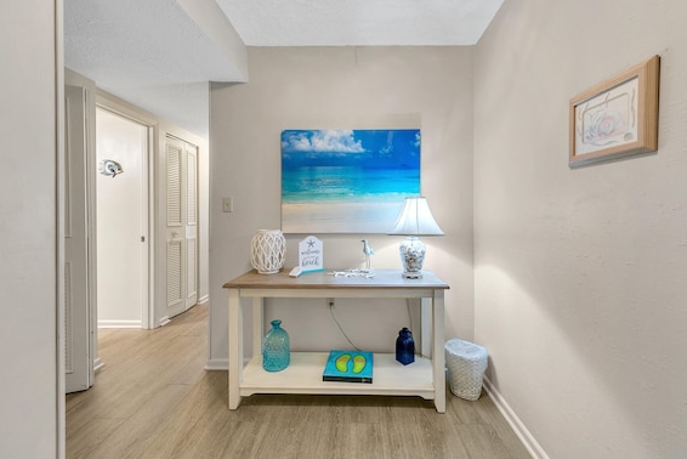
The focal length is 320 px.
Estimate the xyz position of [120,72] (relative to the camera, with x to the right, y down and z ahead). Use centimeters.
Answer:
(-149, -105, 226)

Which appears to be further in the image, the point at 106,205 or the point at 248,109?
the point at 106,205

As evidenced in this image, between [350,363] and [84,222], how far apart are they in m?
1.95

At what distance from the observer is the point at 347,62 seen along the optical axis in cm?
228

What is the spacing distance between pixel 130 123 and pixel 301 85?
76.6 inches

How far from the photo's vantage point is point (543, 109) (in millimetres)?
1416

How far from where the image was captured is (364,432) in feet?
5.40

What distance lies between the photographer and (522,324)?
5.14 feet

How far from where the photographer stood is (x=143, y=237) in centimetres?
324

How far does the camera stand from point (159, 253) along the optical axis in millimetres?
3284

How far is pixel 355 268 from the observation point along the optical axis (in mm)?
2287

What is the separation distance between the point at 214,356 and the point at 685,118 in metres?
2.68

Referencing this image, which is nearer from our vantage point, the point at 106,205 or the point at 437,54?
the point at 437,54

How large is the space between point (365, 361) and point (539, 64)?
1830mm

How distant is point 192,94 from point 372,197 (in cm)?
169

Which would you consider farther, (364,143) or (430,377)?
(364,143)

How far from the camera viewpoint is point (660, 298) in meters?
0.85

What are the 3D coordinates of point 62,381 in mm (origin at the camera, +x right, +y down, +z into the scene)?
(-877, 479, 1045)

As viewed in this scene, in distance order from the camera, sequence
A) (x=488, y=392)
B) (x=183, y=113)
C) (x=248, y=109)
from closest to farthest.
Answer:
(x=488, y=392) < (x=248, y=109) < (x=183, y=113)

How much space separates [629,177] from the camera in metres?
0.95

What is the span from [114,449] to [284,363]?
879 mm

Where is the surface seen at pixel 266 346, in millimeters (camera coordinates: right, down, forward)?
(-473, 730, 2025)

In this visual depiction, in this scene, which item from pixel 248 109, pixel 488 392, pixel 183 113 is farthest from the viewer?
pixel 183 113
